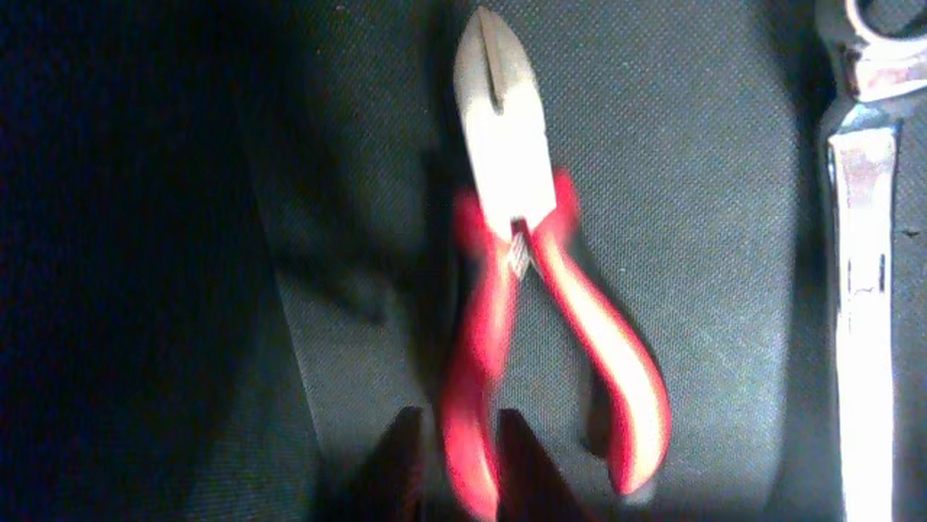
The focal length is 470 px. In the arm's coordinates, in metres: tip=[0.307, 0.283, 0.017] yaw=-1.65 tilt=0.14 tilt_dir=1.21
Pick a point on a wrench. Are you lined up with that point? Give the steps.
Wrench: at (877, 60)
Where the gripper would land: (462, 411)
Error right in the image: about 0.062 m
Error up in the image: about 0.069 m
Image right, in the arm's axes = (cos(yaw), sin(yaw)) = (cos(-1.65), sin(-1.65)) = (-0.079, -0.997)
Image up, in the arm's axes = (-sin(yaw), cos(yaw)) = (0.997, -0.079)
Move = error right * image right + error up * image up = 0.062 * (-0.079, -0.997) + 0.069 * (0.997, -0.079) = (0.064, -0.067) m
Target = tip + move = (0.307, 0.283) + (0.064, -0.067) = (0.371, 0.216) m
Distance to move = sqrt(0.064^2 + (-0.067)^2) = 0.093 m
Lined up (within 0.02 m)? 0.093 >= 0.02, so no
